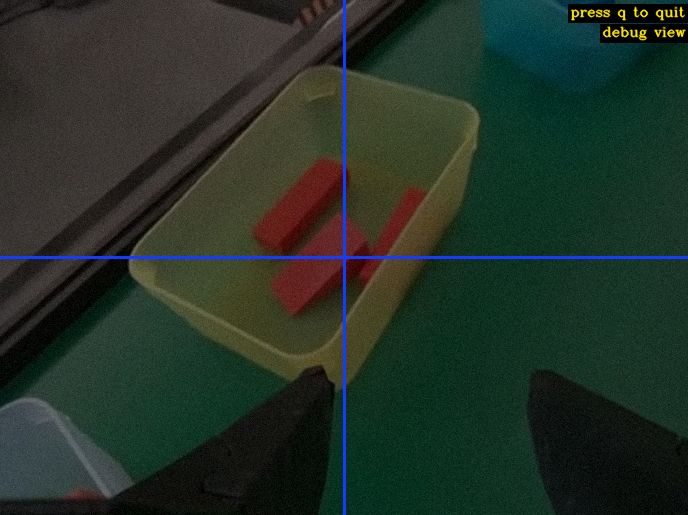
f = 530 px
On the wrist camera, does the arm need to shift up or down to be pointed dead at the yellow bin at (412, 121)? up
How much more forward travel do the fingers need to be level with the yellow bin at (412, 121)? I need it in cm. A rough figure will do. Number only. 25
